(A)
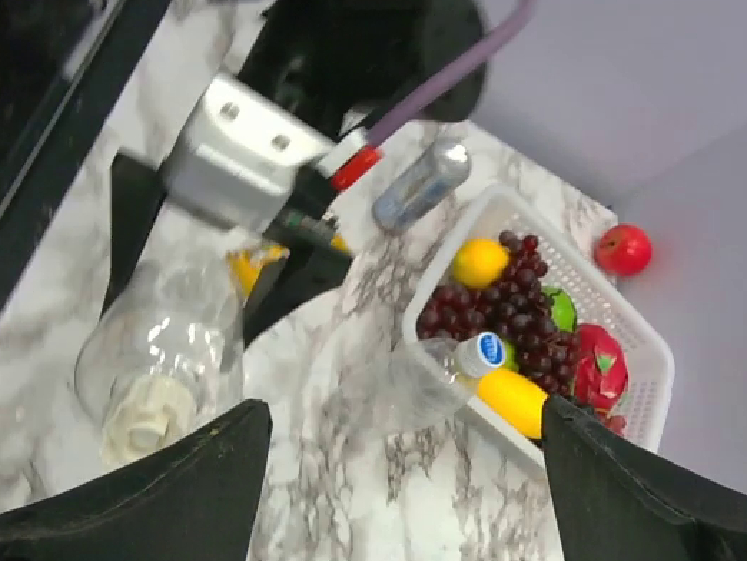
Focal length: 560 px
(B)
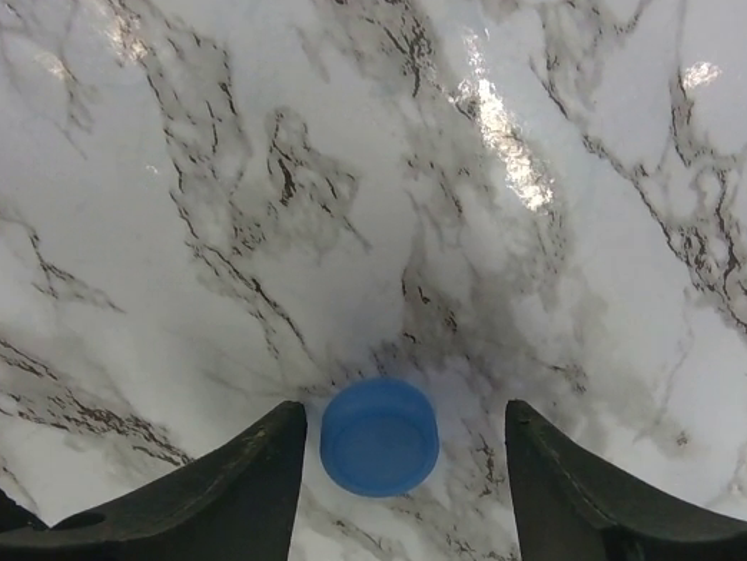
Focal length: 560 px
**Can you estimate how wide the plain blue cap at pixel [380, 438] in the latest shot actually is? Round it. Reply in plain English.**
The plain blue cap at pixel [380, 438] in the latest shot: about 3 centimetres.

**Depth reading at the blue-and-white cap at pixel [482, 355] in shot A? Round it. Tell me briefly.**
Approximately 43 centimetres.

